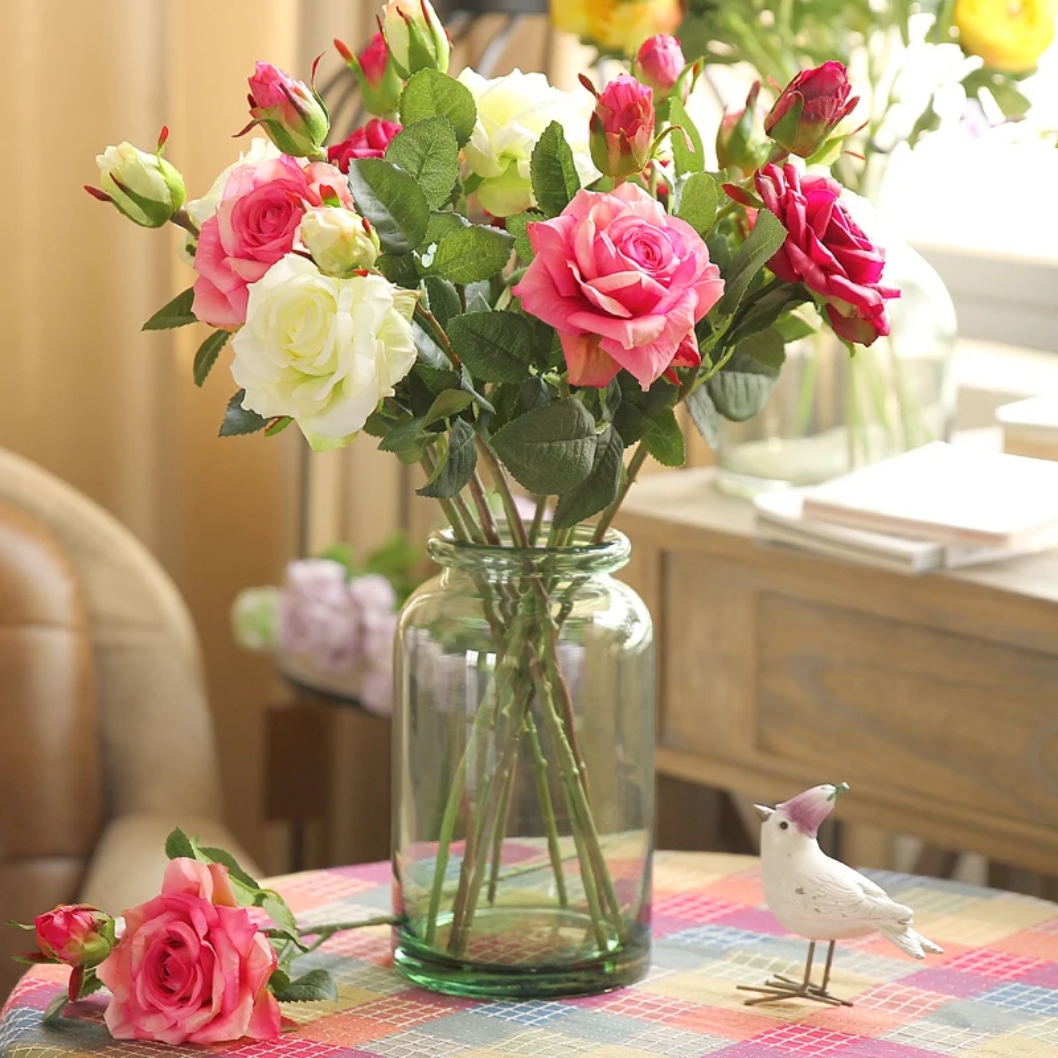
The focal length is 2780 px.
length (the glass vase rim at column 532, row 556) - 0.3 ft
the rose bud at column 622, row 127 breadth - 0.1 ft
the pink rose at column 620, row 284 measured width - 0.3 ft
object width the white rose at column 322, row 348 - 0.3 ft
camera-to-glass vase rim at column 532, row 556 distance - 4.6 ft
